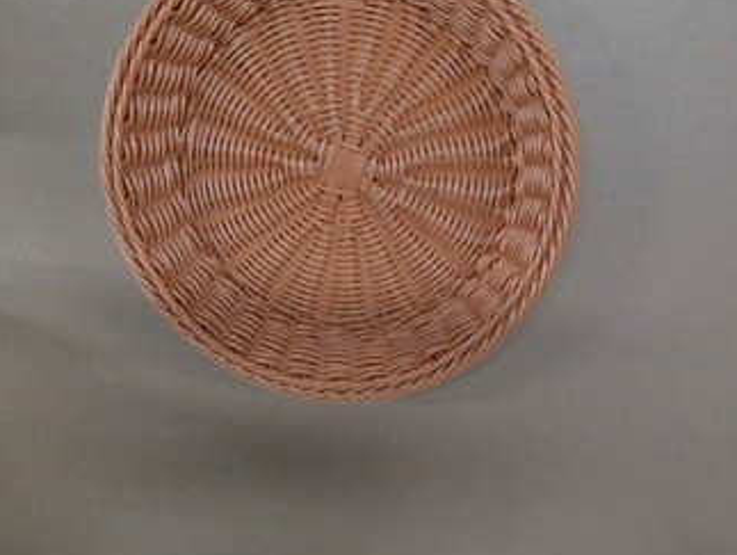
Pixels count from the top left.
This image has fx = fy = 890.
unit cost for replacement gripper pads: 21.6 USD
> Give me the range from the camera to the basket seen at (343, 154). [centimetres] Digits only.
59.2
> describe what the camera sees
A round, shallow wicker basket seen from above on a plain grey surface, with its top edge cut off by the frame.
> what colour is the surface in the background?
Grey
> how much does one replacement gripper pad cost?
21.6 USD
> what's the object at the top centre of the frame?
It's a round woven wicker basket.
